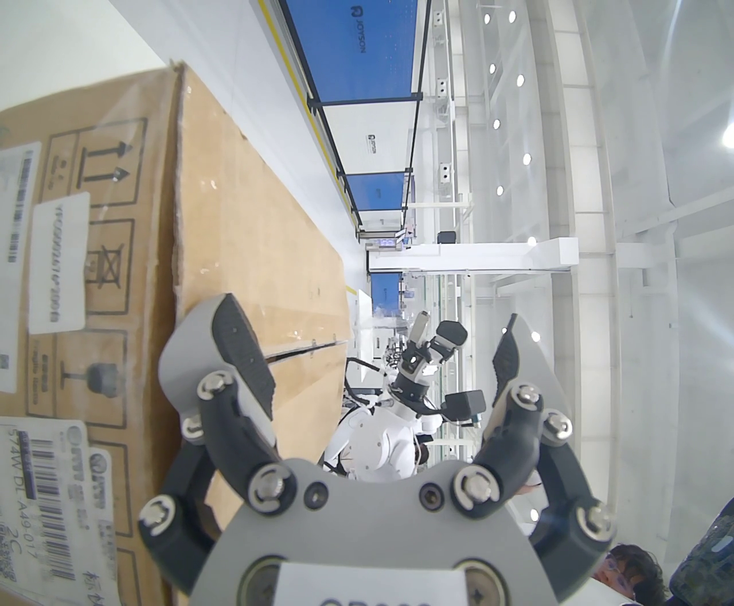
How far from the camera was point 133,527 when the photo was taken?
0.09 metres

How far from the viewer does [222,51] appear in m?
1.32

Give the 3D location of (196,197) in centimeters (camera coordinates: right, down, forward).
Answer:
(-6.7, -4.0, 10.1)

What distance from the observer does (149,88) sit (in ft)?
0.30

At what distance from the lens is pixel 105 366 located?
8.7cm

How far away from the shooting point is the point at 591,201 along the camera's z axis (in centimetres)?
393.3

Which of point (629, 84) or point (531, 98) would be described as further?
point (531, 98)

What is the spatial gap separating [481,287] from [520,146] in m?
2.82

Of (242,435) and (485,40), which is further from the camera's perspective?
(485,40)

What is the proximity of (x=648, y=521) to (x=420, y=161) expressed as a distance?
6.92 m

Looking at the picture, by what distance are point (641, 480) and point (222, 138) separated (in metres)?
5.35

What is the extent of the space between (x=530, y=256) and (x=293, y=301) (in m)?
5.41

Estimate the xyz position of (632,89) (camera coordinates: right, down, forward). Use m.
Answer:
(3.415, -2.821, 3.200)

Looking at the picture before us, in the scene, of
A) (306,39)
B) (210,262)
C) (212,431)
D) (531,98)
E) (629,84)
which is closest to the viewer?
(212,431)

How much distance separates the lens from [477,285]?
6121mm

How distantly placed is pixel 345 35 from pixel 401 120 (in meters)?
1.08

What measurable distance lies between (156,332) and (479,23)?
27.007ft

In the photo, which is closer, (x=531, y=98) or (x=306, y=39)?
(x=306, y=39)

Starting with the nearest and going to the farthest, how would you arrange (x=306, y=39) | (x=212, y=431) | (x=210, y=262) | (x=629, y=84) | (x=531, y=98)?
(x=212, y=431) < (x=210, y=262) < (x=306, y=39) < (x=629, y=84) < (x=531, y=98)

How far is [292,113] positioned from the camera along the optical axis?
2268 mm

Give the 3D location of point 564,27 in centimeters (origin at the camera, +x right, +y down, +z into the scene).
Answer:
(301.3, -438.0, 385.6)

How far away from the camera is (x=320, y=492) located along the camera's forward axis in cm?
6.2

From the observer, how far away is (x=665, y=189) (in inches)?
117.89
